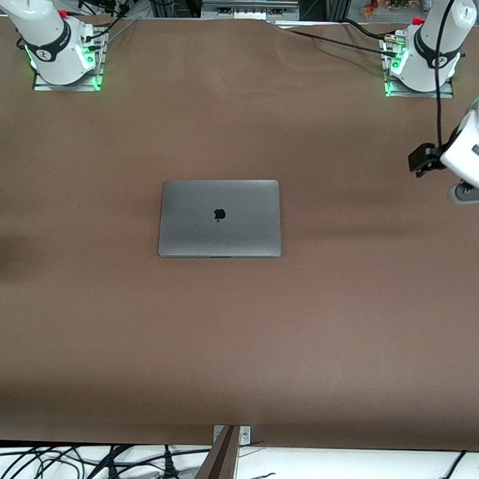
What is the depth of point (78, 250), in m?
1.10
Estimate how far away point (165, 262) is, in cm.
108.7
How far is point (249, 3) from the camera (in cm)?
212.3
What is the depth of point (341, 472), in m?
0.94
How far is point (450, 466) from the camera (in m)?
0.95
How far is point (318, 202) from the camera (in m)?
1.14
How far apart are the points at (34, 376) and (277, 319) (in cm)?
57.8
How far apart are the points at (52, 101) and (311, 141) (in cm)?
74.4
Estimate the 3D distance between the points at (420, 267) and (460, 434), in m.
0.38
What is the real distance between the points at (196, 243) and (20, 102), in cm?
67.3
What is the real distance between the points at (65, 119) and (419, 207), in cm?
99.8
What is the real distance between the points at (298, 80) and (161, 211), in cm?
55.2
